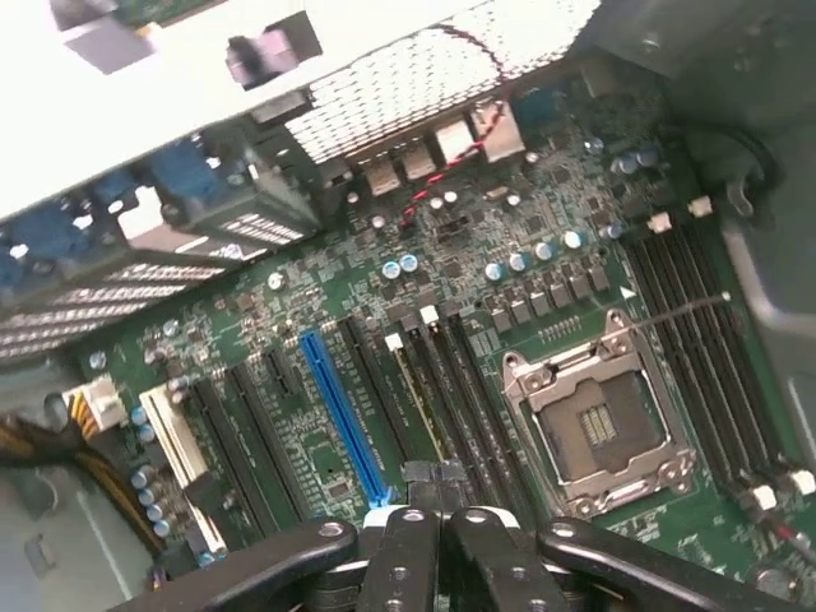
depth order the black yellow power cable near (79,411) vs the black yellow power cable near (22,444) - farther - the black yellow power cable near (79,411)
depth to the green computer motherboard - 25.5 cm
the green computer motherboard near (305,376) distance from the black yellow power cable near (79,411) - 10.2 cm
